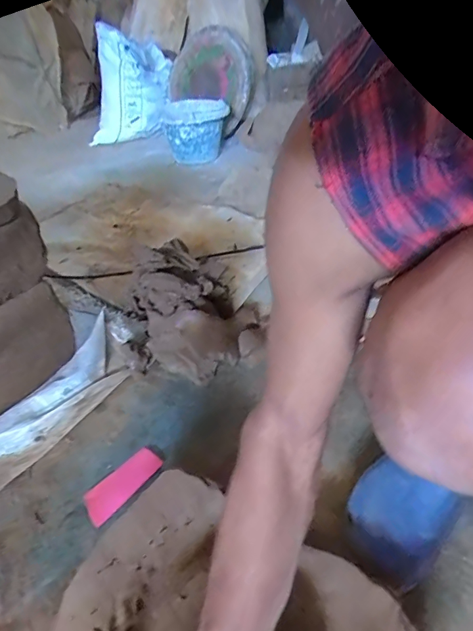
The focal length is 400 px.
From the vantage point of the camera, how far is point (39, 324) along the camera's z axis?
65.2 cm

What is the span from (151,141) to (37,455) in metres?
1.302

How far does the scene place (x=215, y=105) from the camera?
1.373 metres

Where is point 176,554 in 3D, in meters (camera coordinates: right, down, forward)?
(-0.064, 0.255, 0.432)

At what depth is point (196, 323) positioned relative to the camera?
672 millimetres

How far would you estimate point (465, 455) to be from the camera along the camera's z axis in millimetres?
171

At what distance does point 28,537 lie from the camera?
509mm

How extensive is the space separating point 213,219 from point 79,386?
0.589 m

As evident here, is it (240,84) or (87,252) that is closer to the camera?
(87,252)

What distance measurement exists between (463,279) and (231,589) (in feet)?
0.985

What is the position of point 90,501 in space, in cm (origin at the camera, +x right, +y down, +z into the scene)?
(-19.5, 24.9, 54.0)

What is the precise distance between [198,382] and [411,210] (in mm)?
519

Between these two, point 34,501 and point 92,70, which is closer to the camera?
point 34,501

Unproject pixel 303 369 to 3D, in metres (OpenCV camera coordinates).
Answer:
(0.053, 0.043, 0.318)

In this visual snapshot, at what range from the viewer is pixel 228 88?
137.8 centimetres

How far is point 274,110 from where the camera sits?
1459mm

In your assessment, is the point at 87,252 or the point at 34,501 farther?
the point at 87,252

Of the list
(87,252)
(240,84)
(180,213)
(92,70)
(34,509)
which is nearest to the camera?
(34,509)

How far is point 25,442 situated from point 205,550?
1.084 feet

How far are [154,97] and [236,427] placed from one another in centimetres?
134.9

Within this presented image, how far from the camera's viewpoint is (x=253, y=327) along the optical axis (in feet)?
2.439

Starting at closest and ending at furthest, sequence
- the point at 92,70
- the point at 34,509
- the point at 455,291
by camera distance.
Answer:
the point at 455,291
the point at 34,509
the point at 92,70

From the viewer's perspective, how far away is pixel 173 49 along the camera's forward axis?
1.559 meters
